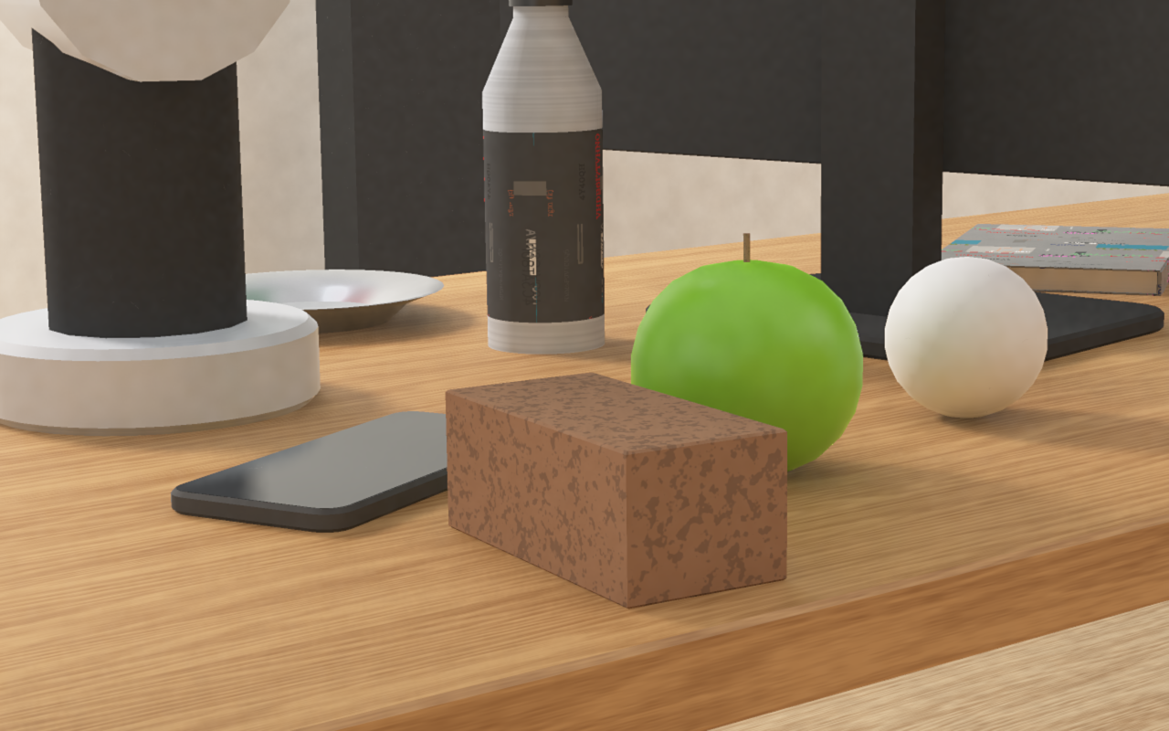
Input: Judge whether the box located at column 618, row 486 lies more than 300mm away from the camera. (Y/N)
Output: Y
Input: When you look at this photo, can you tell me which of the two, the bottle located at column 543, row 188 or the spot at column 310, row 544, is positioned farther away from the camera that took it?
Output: The bottle located at column 543, row 188 is deeper.
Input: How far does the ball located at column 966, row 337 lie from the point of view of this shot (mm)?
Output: The camera is 862mm from the ball located at column 966, row 337.
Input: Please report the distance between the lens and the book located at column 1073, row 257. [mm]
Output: The camera is 1259mm from the book located at column 1073, row 257.
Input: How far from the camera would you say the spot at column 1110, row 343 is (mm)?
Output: Somewhere near 1057mm.
